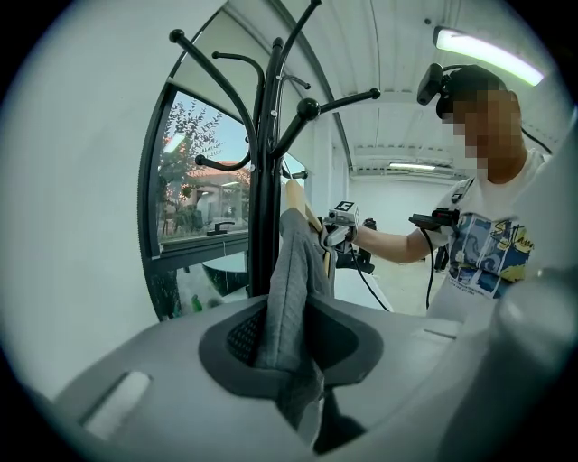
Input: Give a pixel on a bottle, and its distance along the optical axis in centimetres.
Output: not visible
